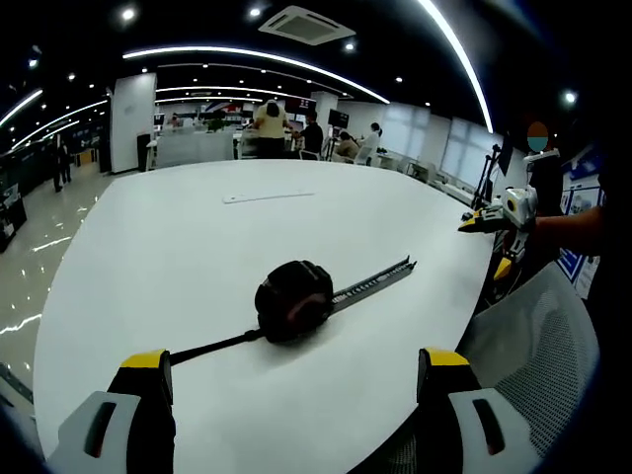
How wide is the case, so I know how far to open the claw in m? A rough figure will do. Roughly 0.08 m.
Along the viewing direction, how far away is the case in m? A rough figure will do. Roughly 0.19 m.
